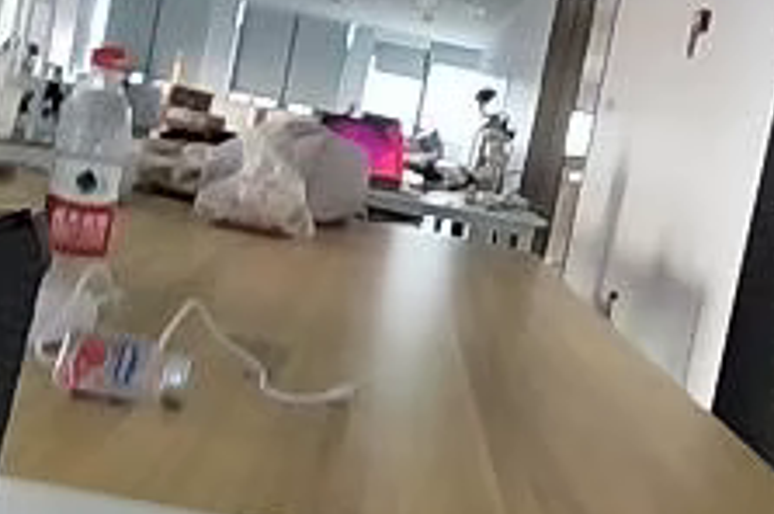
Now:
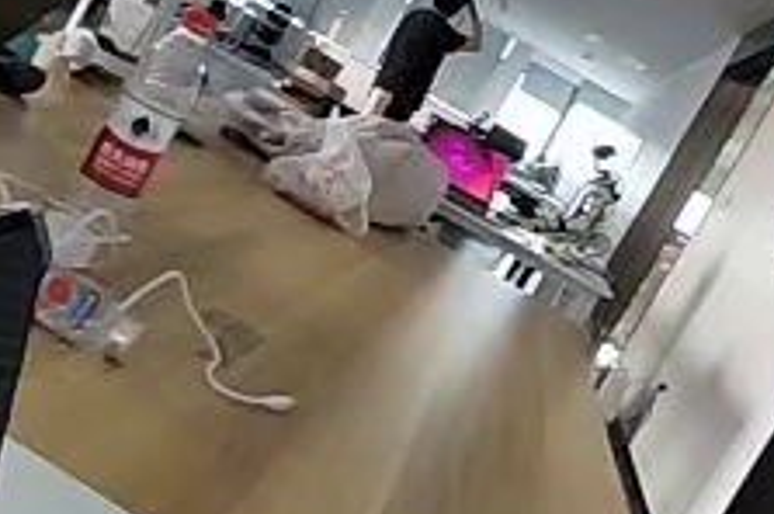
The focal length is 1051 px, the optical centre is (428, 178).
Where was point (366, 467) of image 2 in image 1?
[451, 422]
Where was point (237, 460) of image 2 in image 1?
[339, 452]
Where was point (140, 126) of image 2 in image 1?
[86, 182]
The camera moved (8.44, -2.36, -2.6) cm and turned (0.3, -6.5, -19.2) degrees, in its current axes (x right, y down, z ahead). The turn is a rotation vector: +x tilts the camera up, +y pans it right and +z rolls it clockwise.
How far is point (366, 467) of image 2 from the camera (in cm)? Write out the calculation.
Same point in image 1: (451, 422)
Lens distortion: small
Corrected for the turn = (451, 422) rotated by (-0.3, 6.5, 19.2) degrees = (486, 443)
Disparity in x = 486 - 366 = 120 px
Pixels from centre = 486 - 428 = 58 px
Depth = (focal length · move right - pixels from centre · move ahead) / disparity = (1051 · 8.44 - 58 · (-2.6)) / 120 = (8870.44 - (-150.8)) / 120 = 9021.24 / 120 = 75.2 cm
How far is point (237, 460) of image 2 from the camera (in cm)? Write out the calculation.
Same point in image 1: (339, 452)
Lens distortion: small
Corrected for the turn = (339, 452) rotated by (-0.3, 6.5, 19.2) degrees = (371, 431)
Disparity in x = 371 - 237 = 134 px
Pixels from centre = 371 - 428 = -57 px
Depth = (focal length · move right - pixels from centre · move ahead) / disparity = (1051 · 8.44 - (-57) · (-2.6)) / 134 = (8870.44 - 148.2) / 134 = 8722.24 / 134 = 65.1 cm
